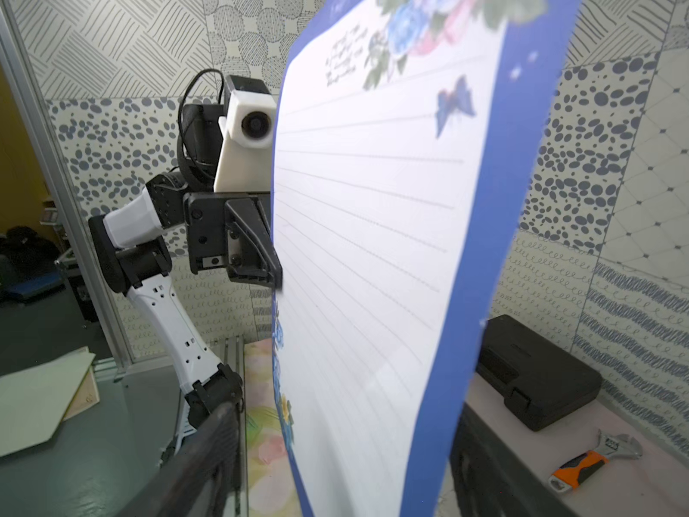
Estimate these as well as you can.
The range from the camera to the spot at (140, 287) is 46.6 cm.
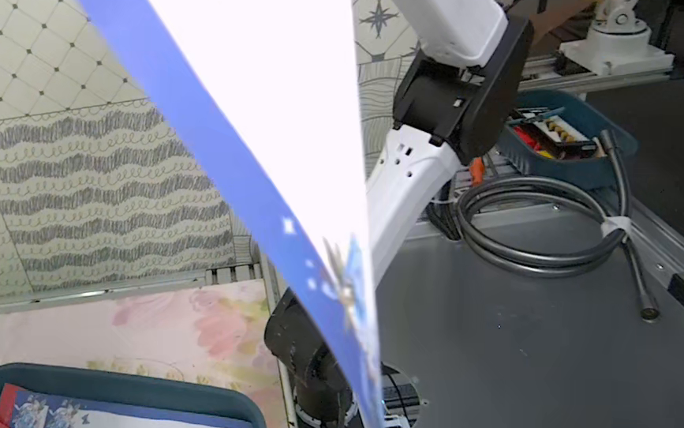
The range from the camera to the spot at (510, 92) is 53.7 cm.
